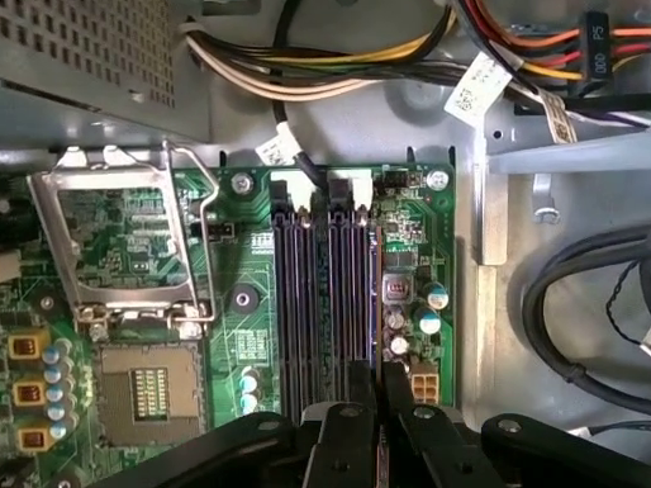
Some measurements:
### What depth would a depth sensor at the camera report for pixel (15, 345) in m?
Close to 0.190 m.

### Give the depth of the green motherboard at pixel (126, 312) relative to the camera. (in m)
It's 0.187 m away.

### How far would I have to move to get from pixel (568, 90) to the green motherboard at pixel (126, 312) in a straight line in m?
I get 0.173 m.

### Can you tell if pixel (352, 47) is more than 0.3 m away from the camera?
nope

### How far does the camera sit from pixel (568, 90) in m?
About 0.161 m.

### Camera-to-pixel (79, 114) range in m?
0.104 m or so.

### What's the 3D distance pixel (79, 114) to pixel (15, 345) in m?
Roughly 0.126 m in a straight line.

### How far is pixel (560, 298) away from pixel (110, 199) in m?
Looks like 0.183 m.

